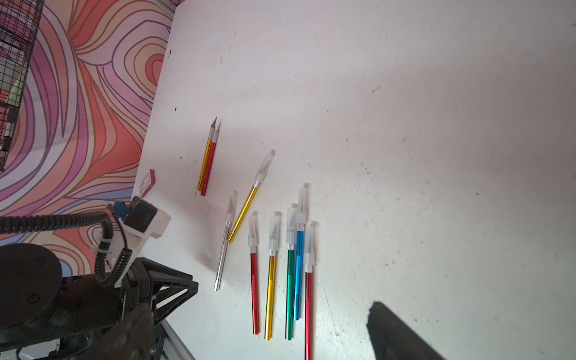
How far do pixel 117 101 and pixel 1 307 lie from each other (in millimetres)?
631

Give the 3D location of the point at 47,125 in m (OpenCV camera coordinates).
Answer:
(-0.600, -0.128, 0.511)

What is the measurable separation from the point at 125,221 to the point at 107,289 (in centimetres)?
7.3

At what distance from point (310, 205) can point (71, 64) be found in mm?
698

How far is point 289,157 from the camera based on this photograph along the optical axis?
1.054 feet

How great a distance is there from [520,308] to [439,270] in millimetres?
47

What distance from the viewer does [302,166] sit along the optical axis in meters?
0.306

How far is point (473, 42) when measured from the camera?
0.744 feet

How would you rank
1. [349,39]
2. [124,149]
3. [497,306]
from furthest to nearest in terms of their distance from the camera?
[124,149] → [349,39] → [497,306]

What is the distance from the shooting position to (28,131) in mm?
487

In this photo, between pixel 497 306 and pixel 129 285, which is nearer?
pixel 497 306

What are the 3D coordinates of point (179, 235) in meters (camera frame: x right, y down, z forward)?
(-0.220, 0.106, 0.443)

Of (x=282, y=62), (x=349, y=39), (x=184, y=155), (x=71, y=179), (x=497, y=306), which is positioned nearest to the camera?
(x=497, y=306)

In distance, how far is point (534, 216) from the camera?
186 mm

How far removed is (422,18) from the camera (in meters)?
0.256

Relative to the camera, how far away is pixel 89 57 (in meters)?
0.560

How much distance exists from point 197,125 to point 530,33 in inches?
18.46

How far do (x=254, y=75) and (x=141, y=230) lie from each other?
0.288m

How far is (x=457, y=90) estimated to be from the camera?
0.227m

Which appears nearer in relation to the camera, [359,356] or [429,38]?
[359,356]

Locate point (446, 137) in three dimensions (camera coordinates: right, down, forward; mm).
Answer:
(138, -35, 224)

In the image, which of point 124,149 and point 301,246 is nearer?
point 301,246

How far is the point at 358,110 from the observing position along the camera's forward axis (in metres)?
0.276
